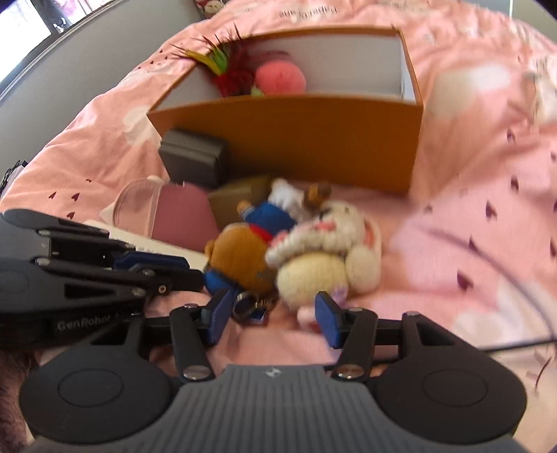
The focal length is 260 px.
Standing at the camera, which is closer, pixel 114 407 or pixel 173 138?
pixel 114 407

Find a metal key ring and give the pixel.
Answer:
(244, 307)

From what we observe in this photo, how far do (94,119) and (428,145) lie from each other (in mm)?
513

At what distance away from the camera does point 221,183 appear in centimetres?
29.1

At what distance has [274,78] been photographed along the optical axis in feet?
1.101

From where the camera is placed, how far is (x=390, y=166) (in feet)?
0.759

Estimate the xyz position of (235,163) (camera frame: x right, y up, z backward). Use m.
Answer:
(-0.046, 0.085, -0.304)

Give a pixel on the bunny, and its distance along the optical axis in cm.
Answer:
(324, 258), 17.9 cm

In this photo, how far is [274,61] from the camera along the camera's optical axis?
0.348m

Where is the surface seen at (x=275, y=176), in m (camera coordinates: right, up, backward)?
(0.002, 0.067, -0.298)

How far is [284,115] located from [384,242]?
0.487 ft

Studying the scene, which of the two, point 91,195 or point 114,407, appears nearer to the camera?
point 114,407

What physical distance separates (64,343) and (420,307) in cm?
18.9

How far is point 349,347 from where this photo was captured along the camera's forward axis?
0.228 feet

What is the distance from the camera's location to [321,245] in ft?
0.603

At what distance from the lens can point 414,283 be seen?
0.160 meters

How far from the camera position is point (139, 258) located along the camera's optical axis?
0.515ft

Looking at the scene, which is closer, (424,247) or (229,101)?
(424,247)

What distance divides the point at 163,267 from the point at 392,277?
161 mm
